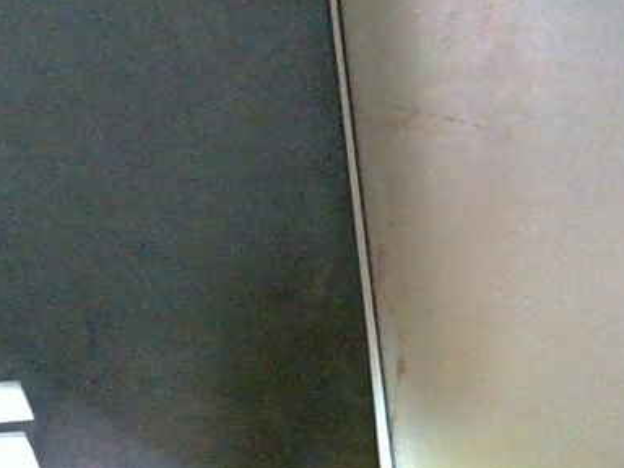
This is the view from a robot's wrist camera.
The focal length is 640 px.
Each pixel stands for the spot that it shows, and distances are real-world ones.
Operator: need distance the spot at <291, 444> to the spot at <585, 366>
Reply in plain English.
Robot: The actual distance between the spot at <291, 444> and the spot at <585, 366> is close to 1.5 inches.
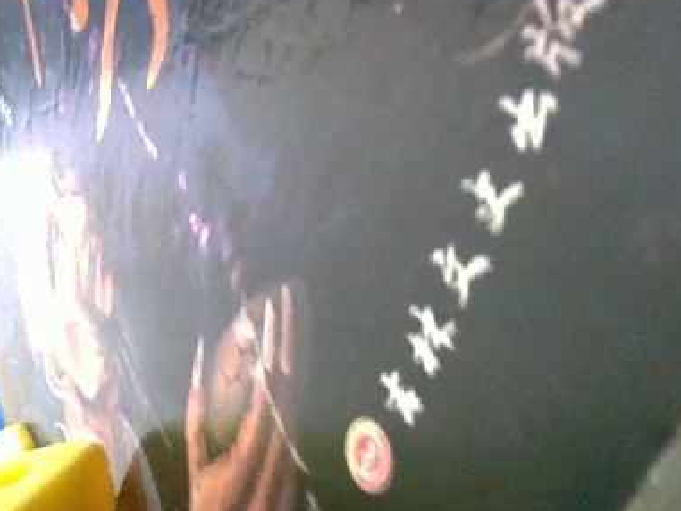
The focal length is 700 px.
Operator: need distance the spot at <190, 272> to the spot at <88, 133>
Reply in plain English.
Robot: The actual distance between the spot at <190, 272> and the spot at <88, 133> is close to 1.4 inches.
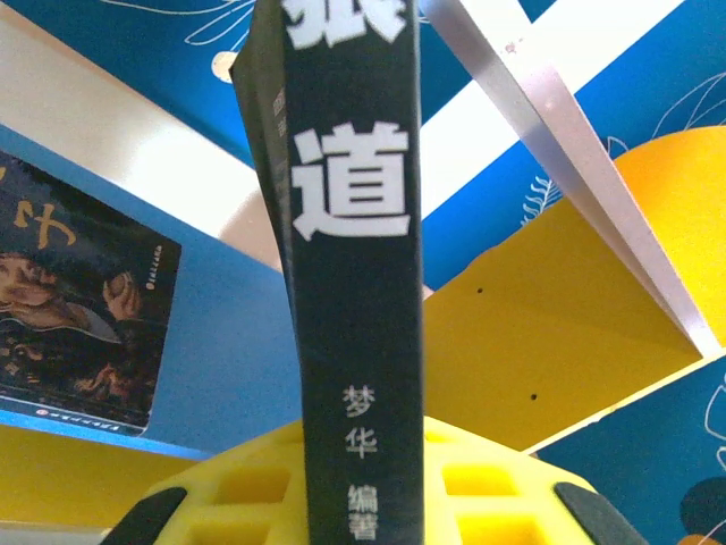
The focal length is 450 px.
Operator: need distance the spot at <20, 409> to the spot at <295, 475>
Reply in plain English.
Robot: The actual distance between the spot at <20, 409> and the spot at <295, 475> is close to 8.1 inches.
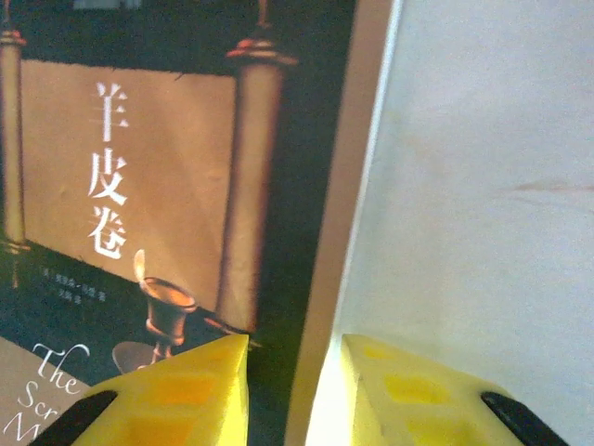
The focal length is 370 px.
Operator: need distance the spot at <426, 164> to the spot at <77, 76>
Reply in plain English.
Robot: The actual distance between the spot at <426, 164> and the spot at <77, 76> is close to 3.6 inches.
